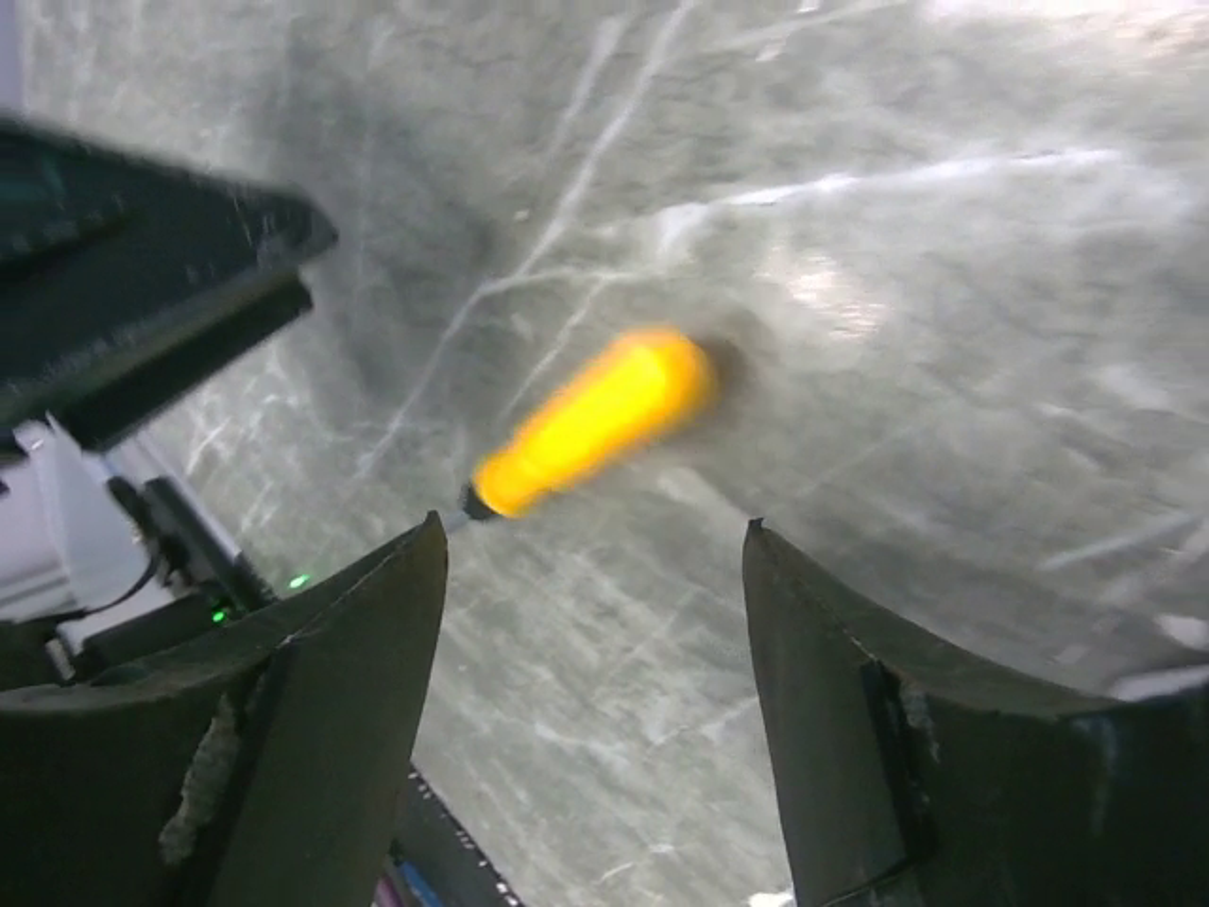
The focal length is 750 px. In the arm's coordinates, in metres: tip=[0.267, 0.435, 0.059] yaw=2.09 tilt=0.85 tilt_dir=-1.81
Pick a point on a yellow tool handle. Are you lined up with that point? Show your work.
Yellow tool handle: at (652, 378)
Spot straight below the gripper: (705, 484)
Error right in the image ~ 0.000 m
Error up in the image ~ 0.030 m
Image right, in the arm's axes = (cos(yaw), sin(yaw)) = (cos(2.09), sin(2.09)) = (-0.496, 0.868)
Image up, in the arm's axes = (-sin(yaw), cos(yaw)) = (-0.868, -0.496)
Move = error right * image right + error up * image up = 0.000 * (-0.496, 0.868) + 0.030 * (-0.868, -0.496) = (-0.026, -0.015) m
New position = tip + move = (0.267, 0.435) + (-0.026, -0.015) = (0.241, 0.420) m
Distance to move = sqrt((-0.026)**2 + (-0.015)**2) = 0.030 m
Lined up (within 0.02 m)? 0.030 >= 0.02, so no
